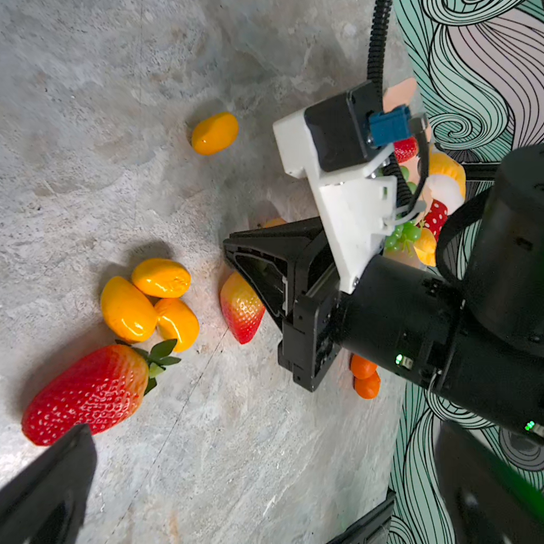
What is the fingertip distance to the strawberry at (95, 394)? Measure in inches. Roughly 4.7 in.
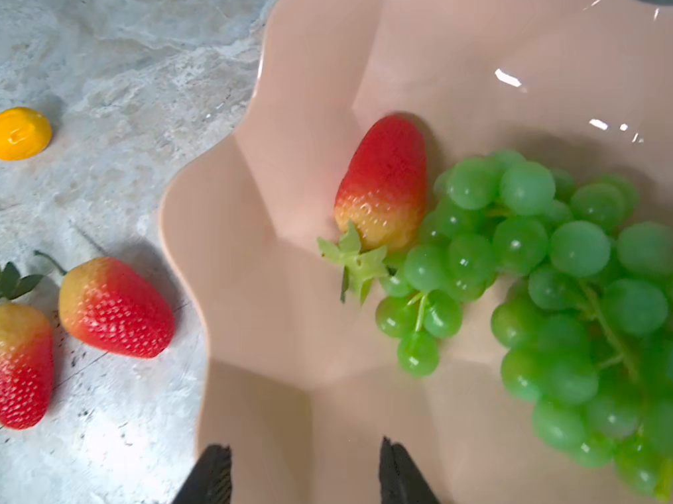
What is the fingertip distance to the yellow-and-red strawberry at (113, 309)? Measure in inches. Roughly 6.0 in.
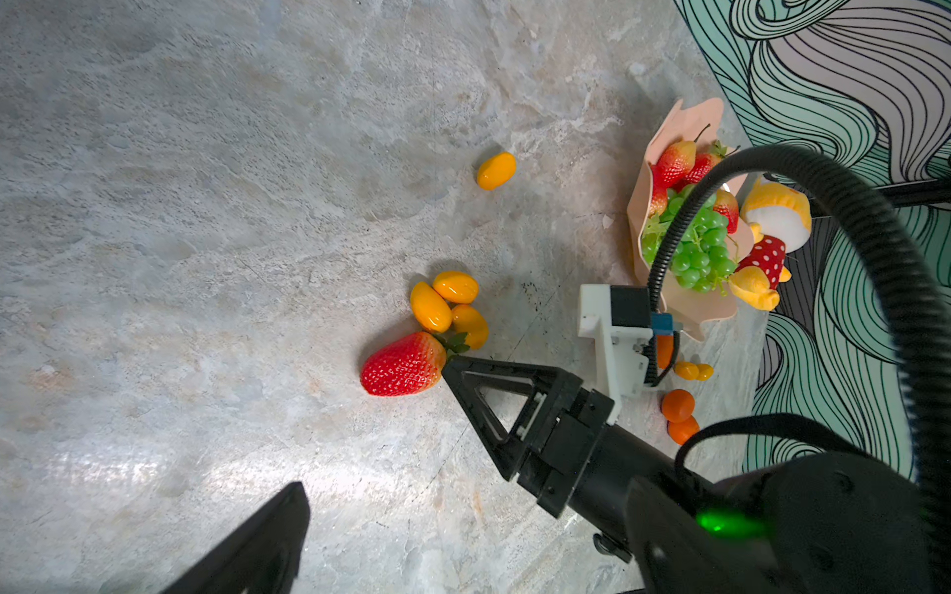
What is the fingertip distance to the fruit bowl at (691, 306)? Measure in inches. Roughly 17.0 in.
